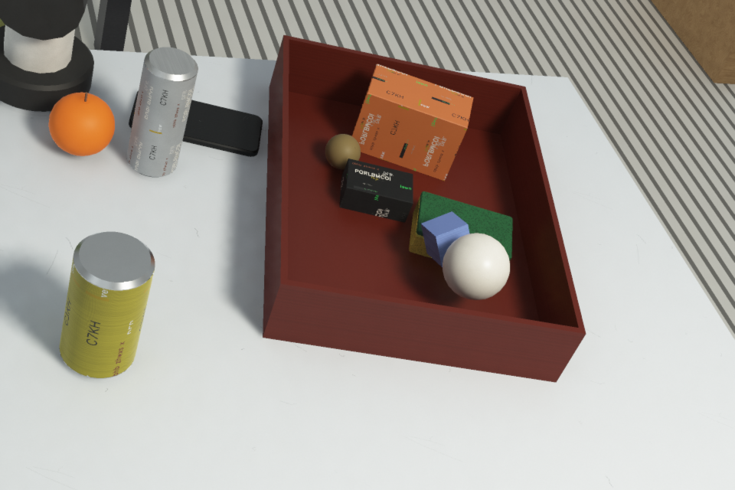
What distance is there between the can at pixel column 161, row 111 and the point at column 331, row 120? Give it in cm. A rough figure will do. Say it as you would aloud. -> Twenty-seven centimetres
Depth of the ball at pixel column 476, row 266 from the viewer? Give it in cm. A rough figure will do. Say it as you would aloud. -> One hundred eleven centimetres
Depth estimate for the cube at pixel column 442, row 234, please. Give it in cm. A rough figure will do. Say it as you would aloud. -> One hundred fifteen centimetres
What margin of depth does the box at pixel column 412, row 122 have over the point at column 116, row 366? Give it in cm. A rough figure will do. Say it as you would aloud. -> Thirty centimetres
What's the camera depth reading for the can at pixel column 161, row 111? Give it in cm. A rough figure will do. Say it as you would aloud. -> One hundred fourteen centimetres
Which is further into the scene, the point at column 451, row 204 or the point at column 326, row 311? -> The point at column 451, row 204
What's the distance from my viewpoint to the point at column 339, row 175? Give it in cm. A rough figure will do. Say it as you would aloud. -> One hundred twenty-eight centimetres
